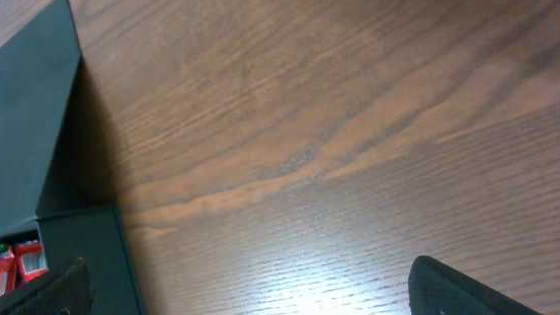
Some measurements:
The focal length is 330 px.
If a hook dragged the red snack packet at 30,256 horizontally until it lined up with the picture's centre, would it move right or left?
right
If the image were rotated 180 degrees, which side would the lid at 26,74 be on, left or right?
right
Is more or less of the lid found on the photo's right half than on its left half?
less
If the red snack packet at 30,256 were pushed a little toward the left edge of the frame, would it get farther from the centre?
yes
